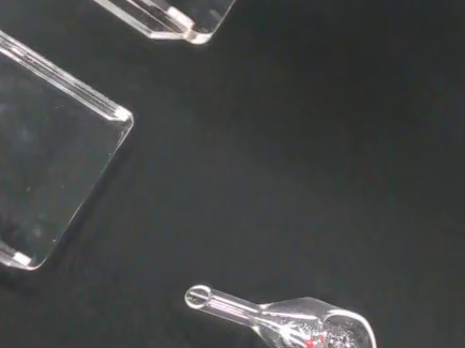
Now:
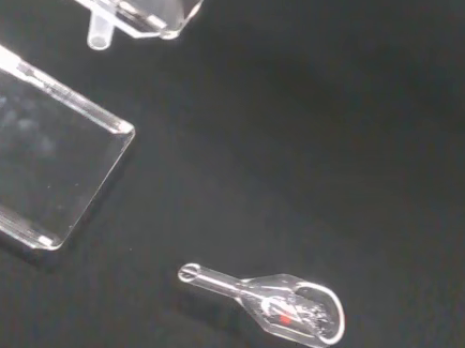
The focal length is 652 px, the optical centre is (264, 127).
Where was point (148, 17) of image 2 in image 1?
[168, 10]
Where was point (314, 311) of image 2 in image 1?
[341, 338]
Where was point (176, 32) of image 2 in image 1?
[209, 35]
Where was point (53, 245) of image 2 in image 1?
[31, 265]
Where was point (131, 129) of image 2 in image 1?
[129, 116]
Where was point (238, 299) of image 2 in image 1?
[255, 328]
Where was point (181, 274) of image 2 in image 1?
[189, 298]
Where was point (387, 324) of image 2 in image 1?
out of view
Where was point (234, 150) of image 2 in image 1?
[250, 141]
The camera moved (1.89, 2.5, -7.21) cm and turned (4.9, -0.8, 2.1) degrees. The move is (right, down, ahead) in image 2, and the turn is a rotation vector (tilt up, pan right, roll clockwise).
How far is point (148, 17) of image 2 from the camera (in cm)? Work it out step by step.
Same point in image 1: (168, 10)
Lens distortion: small
With the camera's turn undone = (168, 10) rotated by (-4.9, 0.8, -2.1) degrees = (175, 70)
Shift in y = 70 - 17 = 53 px
Pixels from centre = 70 - 127 = -57 px
Depth = (focal length * move down - pixels from centre * move ahead) / shift = (652 * 2.5 - (-57) * (-7.21)) / 53 = (1630 - 410.97) / 53 = 1219.03 / 53 = 23.0 cm
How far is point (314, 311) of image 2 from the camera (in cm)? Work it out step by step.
Same point in image 1: (341, 338)
Lens distortion: small
With the camera's turn undone = (341, 338) rotated by (-4.9, 0.8, -2.1) degrees = (362, 399)
Shift in y = 399 - 311 = 88 px
Pixels from centre = 399 - 127 = 272 px
Depth = (focal length * move down - pixels from centre * move ahead) / shift = (652 * 2.5 - 272 * (-7.21)) / 88 = (1630 - (-1961.12)) / 88 = 3591.12 / 88 = 40.8 cm
